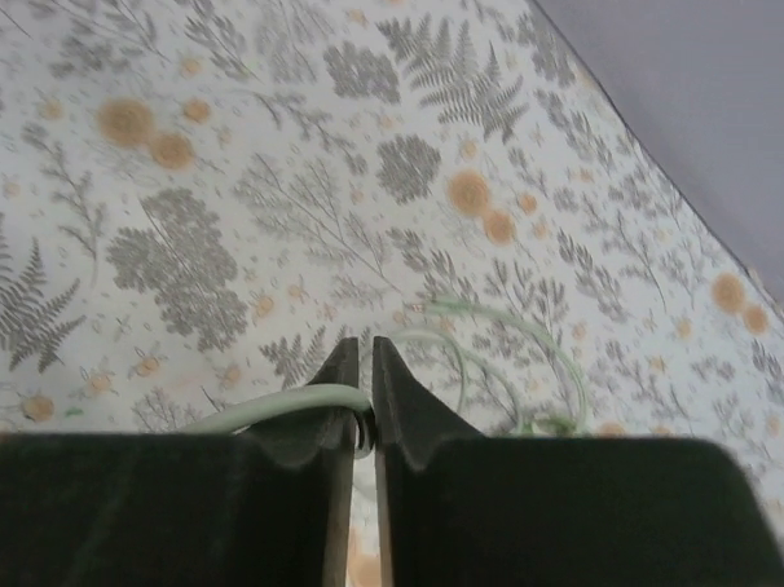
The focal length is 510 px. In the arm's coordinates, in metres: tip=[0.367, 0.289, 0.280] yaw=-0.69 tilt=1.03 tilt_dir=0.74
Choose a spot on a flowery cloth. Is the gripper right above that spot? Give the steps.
Flowery cloth: pixel (221, 167)
Spot straight below the gripper: (294, 353)
Offset right in the picture ≈ -0.062 m
Offset up in the picture ≈ 0.147 m
Picture right, in the arm's axes = (cos(yaw), sin(yaw)) = (cos(-0.69), sin(-0.69)) = (0.771, -0.637)
Picture up, in the arm's axes = (-sin(yaw), cos(yaw)) = (0.637, 0.771)
Move = offset right * picture right + offset up * picture up = -0.062 * (0.771, -0.637) + 0.147 * (0.637, 0.771) = (0.046, 0.153) m
New position = tip + move = (0.367, 0.289) + (0.046, 0.153) = (0.413, 0.442) m
Length of the move = sqrt(0.046^2 + 0.153^2) = 0.160 m
Lined up (within 0.02 m)? 0.160 >= 0.02, so no
